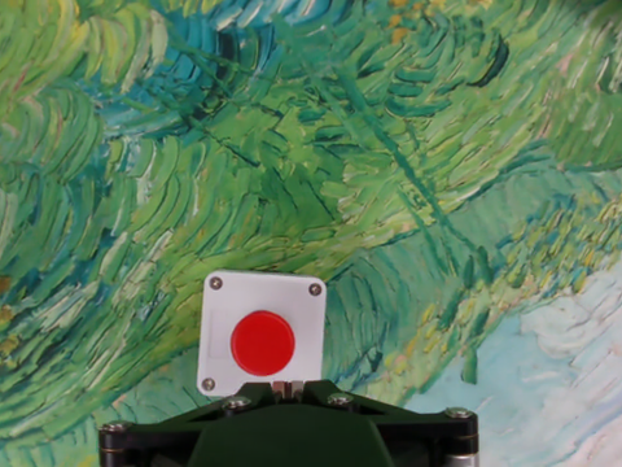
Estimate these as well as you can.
please estimate depth for the point at column 503, row 443
Report lengths in cm.
=> About 41.9 centimetres.
Camera-to-point at column 596, row 107 range, in cm?
=> About 43.2 centimetres.
Is the point at column 563, row 357 less than 30 centimetres away from where the picture was taken?
=> No.
